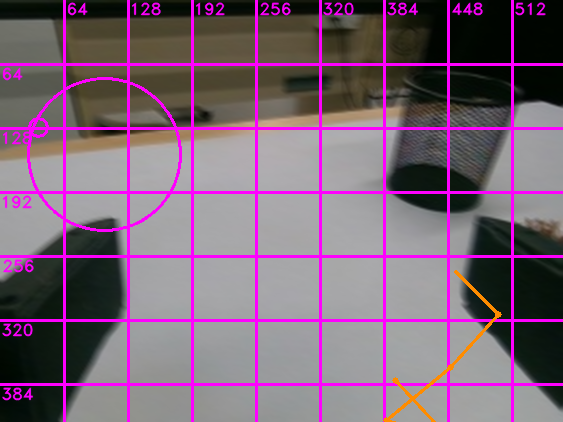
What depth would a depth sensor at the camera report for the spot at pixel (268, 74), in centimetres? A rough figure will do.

154 cm

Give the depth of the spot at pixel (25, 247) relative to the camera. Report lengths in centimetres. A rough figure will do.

26 cm

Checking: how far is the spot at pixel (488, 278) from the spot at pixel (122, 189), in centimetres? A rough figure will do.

32 cm

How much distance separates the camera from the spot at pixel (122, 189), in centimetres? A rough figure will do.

34 cm

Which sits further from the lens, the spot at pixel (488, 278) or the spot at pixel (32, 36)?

The spot at pixel (32, 36)

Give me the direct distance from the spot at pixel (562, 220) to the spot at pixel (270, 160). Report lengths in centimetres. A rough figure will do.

27 cm

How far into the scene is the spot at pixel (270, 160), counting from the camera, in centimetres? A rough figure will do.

41 cm

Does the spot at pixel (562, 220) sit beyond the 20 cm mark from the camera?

Yes

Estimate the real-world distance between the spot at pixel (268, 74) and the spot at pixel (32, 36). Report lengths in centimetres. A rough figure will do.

83 cm

